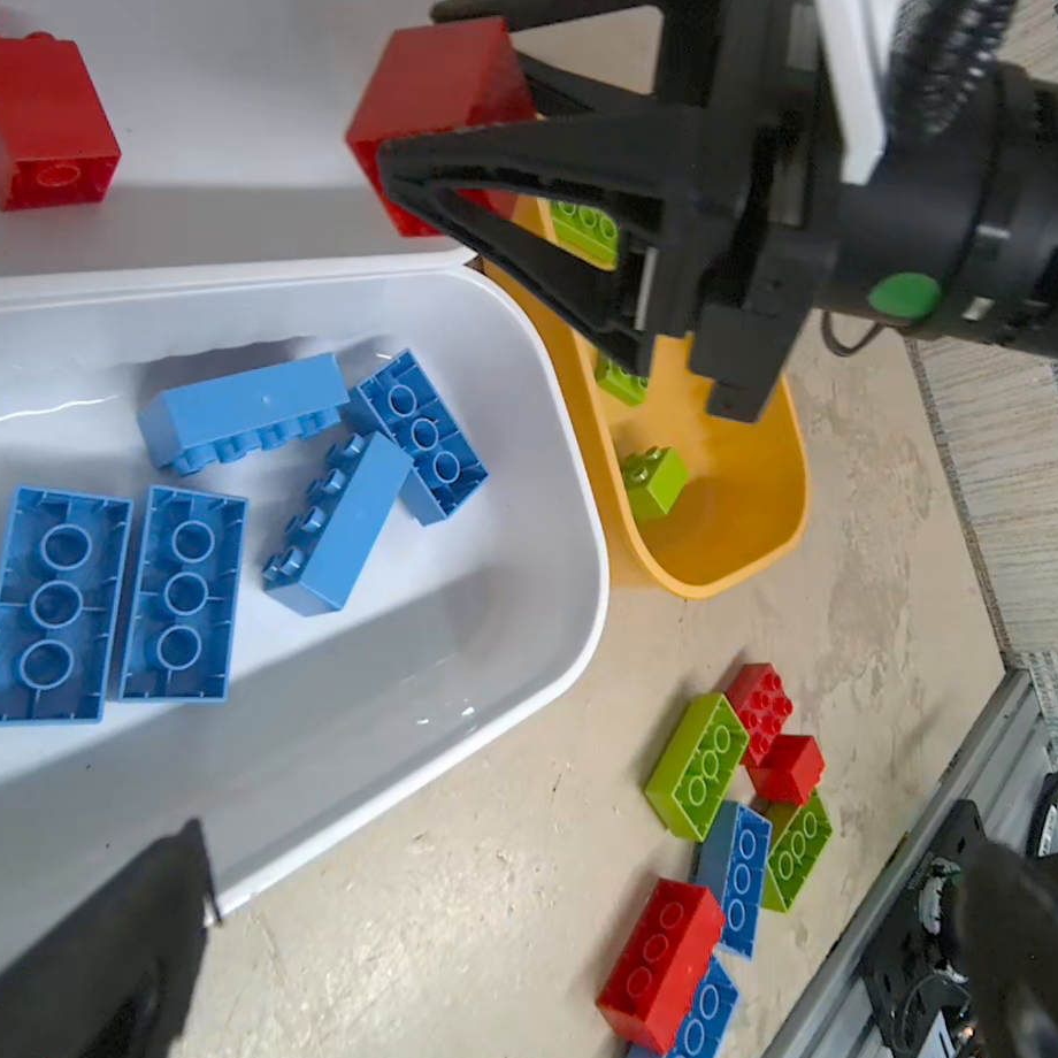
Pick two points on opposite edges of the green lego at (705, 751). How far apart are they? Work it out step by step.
Physical size ≈ 7.0 cm
Edge pixels: (668, 827), (729, 705)
Size in the image = sqrt((729 - 668)^2 + (827 - 705)^2) = 136 px
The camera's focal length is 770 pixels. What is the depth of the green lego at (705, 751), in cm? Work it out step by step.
Depth = focal length * physical size / size in the image = 770 * 7.0 / 136 = 39.6 cm
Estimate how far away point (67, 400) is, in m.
0.26
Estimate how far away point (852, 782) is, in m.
0.53
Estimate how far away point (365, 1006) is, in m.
0.29
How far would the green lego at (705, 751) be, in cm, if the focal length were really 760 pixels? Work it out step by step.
Depth = focal length * physical size / size in the image = 760 * 7.0 / 136 = 39.1 cm
